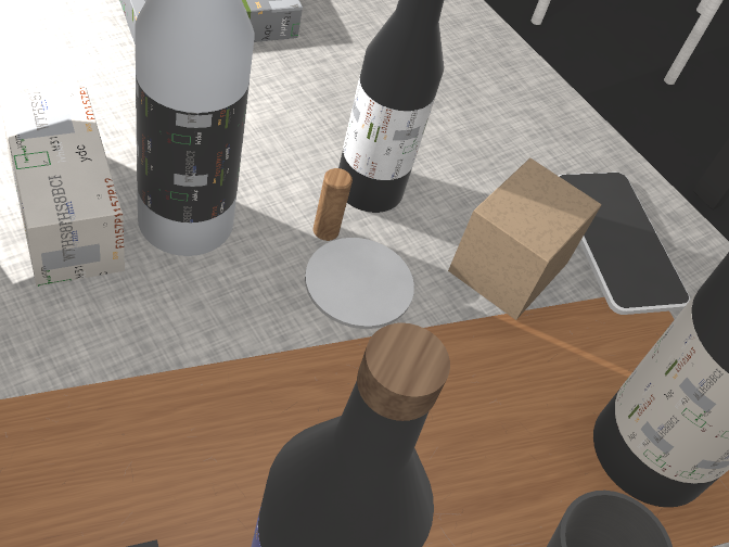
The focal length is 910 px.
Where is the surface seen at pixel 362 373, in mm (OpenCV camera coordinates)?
(-1, 35, 317)

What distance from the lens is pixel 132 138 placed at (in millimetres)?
768

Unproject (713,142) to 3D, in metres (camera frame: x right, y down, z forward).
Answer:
(0.859, -0.322, 2.271)

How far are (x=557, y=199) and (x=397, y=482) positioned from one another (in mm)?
396

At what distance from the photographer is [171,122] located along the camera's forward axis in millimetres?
594

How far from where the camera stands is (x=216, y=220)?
2.245ft

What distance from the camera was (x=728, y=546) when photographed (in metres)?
0.638

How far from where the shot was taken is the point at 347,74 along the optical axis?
871 mm

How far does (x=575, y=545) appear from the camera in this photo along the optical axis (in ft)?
1.925

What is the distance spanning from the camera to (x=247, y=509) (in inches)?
23.10

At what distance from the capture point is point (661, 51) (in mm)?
2470

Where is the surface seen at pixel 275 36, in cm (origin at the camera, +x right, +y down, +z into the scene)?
(-8.7, -22.9, 87.7)

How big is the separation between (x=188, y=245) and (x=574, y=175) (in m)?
0.358

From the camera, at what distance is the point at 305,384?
2.138 ft

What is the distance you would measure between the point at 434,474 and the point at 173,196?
0.269 meters

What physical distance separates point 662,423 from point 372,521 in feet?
0.951

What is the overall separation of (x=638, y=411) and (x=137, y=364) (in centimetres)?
34.4

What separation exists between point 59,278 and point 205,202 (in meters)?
0.122
